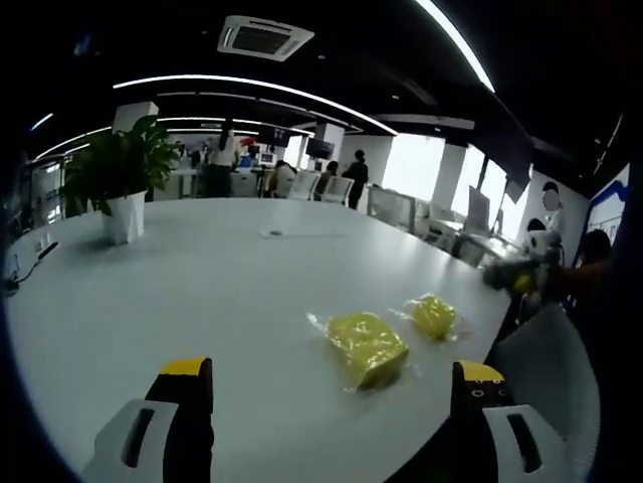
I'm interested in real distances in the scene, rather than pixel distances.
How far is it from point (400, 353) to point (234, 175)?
3187 mm

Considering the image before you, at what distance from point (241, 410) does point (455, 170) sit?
521.4 centimetres

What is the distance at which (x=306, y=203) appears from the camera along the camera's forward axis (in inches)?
43.75

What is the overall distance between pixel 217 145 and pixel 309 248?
2.551 metres

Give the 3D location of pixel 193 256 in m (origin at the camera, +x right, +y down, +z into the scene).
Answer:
(-0.295, -0.012, 0.382)

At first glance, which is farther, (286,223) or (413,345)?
(286,223)

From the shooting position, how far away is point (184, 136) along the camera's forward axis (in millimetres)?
3993

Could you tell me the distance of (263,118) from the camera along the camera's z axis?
16.624ft

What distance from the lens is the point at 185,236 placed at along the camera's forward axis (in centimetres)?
45.1

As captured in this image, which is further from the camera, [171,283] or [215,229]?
[215,229]

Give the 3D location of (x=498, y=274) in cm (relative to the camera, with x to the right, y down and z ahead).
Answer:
(67.6, 5.0, 67.0)

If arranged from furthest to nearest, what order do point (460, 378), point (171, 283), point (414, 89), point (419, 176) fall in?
point (419, 176), point (414, 89), point (171, 283), point (460, 378)

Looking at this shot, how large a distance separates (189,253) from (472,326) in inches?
24.73

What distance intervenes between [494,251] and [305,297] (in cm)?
86.1

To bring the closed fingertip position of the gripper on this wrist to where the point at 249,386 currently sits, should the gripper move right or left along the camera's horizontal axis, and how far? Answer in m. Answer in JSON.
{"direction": "left", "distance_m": 0.084}

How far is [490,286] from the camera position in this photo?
0.617 metres

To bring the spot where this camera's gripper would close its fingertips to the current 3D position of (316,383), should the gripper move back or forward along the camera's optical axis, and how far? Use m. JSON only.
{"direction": "forward", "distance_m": 0.083}

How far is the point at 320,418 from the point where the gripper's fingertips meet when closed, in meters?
0.113

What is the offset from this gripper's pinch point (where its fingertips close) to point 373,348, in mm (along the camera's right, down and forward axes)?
(49, 49, 102)

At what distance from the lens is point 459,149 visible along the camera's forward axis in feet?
12.205

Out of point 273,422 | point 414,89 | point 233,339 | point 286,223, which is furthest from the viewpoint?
point 414,89

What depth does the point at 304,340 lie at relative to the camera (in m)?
0.265

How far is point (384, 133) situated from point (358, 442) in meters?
6.348

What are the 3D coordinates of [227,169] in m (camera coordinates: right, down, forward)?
(-1.353, -1.188, 2.316)

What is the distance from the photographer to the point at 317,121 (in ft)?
18.018

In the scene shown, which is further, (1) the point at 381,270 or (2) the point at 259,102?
(2) the point at 259,102

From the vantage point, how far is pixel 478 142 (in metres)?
0.637
